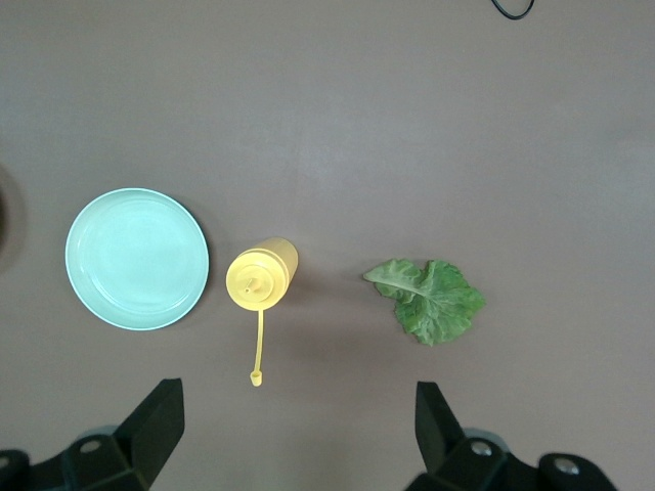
Along the approach direction, how far is the green lettuce leaf at [429, 298] past the fingertips?
1. 38.4 cm
2. 21.4 cm
-> 1. 38.4 cm
how much to move the arm left or right and up or down so it lines up with the yellow squeeze bottle at [263, 273]
1. left: 5.4 cm, up: 0.6 cm
2. right: 5.4 cm, up: 0.6 cm
-> 1. left: 5.4 cm, up: 0.6 cm
Which way should I jog the tool to line it up with the green lettuce leaf at [429, 298], left or right?
1. left
2. right
-> 2. right
The yellow squeeze bottle at [263, 273]: how far in front of the fingers, along the direction the hand points?
1. 24.0 cm
2. 11.6 cm
3. 5.6 cm
4. 49.5 cm
-> 1. 24.0 cm
